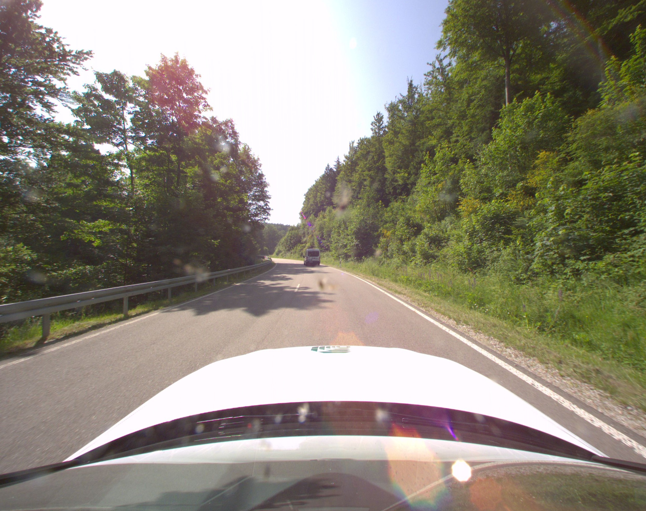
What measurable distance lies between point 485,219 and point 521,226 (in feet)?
4.88

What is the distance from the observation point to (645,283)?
5160 millimetres

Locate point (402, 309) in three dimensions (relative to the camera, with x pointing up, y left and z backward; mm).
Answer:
(-1518, -2110, -6779)

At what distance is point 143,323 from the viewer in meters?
5.71

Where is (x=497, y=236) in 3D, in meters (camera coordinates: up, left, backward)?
(0.80, -7.93, -11.26)

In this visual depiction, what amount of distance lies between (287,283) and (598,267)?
12.1 m

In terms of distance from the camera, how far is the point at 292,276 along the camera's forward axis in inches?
725

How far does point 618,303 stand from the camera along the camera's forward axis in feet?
17.0

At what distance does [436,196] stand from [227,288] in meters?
18.8

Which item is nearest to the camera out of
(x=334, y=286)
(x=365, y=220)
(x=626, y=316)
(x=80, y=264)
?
(x=626, y=316)

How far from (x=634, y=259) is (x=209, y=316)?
11075 mm

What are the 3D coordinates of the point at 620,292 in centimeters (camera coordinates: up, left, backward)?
(-86, -661, -545)

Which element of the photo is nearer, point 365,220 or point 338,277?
point 338,277

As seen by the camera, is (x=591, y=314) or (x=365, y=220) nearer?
(x=591, y=314)

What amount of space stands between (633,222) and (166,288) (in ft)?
48.3

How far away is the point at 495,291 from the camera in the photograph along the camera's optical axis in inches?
303

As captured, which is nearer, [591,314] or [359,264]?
[591,314]

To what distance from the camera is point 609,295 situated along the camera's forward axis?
557cm

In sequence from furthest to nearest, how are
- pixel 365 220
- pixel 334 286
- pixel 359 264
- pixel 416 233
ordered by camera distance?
pixel 365 220 → pixel 359 264 → pixel 416 233 → pixel 334 286

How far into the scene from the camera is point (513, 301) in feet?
23.0

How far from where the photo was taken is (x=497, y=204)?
11986 millimetres

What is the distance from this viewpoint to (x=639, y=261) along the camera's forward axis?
615 cm

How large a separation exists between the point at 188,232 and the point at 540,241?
1638 centimetres
